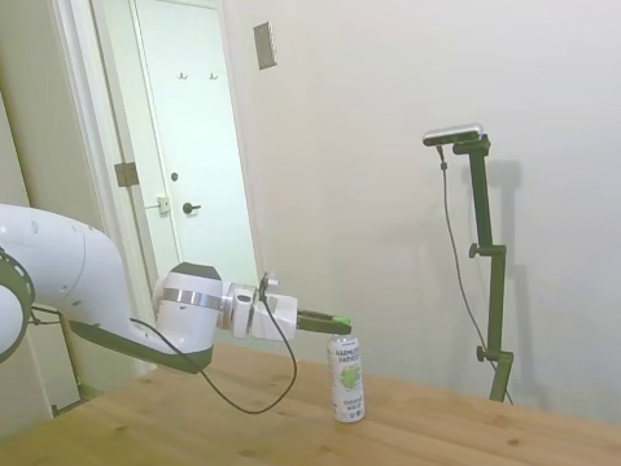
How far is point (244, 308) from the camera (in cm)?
84.2
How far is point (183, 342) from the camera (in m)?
0.79
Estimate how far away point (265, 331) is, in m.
0.84
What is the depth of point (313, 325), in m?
0.90
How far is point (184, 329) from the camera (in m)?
0.79
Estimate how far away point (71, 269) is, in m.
0.60
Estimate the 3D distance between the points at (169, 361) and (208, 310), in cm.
9.9
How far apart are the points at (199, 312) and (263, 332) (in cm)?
11.3
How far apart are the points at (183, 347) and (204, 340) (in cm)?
3.6
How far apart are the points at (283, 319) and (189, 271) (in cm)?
16.8
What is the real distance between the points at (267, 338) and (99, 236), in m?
0.32
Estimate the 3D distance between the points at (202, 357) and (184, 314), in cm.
7.4
